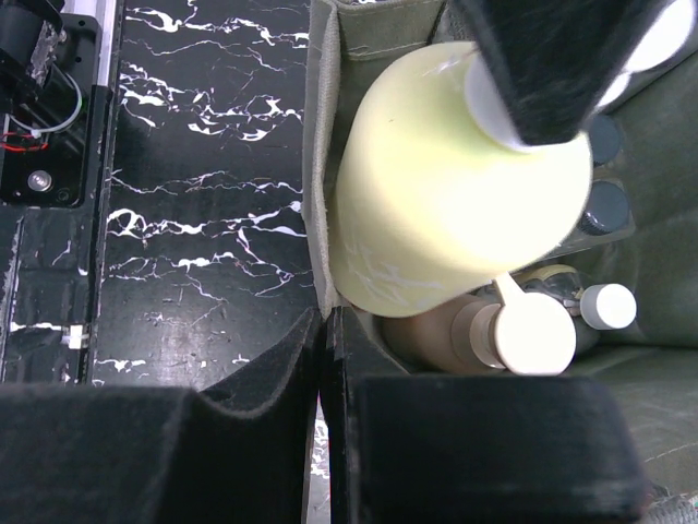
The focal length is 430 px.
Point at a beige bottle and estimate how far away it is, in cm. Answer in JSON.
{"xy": [440, 210], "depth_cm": 11.9}
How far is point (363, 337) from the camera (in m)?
0.11
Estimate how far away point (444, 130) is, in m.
0.11
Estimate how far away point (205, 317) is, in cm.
40.8
